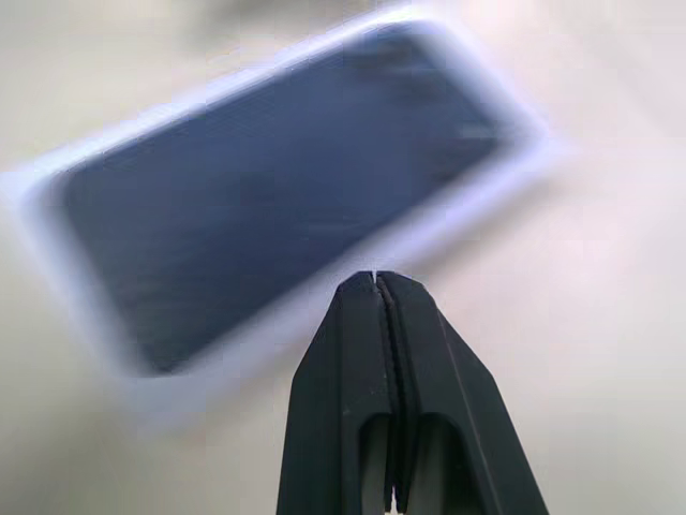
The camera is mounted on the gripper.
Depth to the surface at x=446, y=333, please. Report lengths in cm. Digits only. 7.1
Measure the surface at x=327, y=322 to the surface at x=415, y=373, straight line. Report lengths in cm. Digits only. 1.8
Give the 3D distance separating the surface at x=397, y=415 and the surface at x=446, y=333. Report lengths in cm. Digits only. 1.7
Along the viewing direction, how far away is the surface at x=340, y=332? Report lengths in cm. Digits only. 7.1
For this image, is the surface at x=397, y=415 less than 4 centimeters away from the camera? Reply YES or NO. NO.
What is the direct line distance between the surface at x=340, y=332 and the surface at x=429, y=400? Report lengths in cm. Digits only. 1.8
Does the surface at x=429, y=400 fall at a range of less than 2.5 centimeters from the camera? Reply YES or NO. NO.
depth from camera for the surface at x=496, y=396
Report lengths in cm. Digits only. 6.4
